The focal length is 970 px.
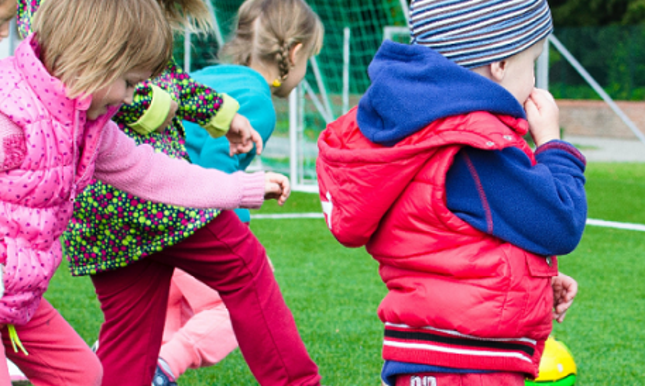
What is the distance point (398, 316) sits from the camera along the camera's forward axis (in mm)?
2201

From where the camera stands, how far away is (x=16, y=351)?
2.67m

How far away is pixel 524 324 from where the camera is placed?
2117 mm

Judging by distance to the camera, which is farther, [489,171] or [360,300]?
[360,300]

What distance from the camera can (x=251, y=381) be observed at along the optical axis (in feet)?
14.8

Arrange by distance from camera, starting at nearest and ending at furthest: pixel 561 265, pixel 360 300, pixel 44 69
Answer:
pixel 44 69 < pixel 360 300 < pixel 561 265

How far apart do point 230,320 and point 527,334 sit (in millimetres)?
1684

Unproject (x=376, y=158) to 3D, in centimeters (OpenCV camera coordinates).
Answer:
(12, -7, 211)

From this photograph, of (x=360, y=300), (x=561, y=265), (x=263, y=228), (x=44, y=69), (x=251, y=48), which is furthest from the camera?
(x=263, y=228)

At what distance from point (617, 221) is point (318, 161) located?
26.9ft

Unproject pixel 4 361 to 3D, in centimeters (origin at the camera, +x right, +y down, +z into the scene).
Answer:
(-83, 44, 252)

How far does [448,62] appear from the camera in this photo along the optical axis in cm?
209

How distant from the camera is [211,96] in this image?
3.22m

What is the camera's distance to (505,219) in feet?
6.84

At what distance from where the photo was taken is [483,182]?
2.09 metres

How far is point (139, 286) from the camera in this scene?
10.8 feet

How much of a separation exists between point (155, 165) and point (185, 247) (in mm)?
398

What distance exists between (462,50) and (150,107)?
3.90 ft

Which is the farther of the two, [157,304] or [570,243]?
[157,304]

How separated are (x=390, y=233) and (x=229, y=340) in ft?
6.16

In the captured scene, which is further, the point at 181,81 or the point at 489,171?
the point at 181,81

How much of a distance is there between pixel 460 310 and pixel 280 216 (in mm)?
8280

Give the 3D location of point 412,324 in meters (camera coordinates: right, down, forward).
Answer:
(0.20, 0.29, 2.17)
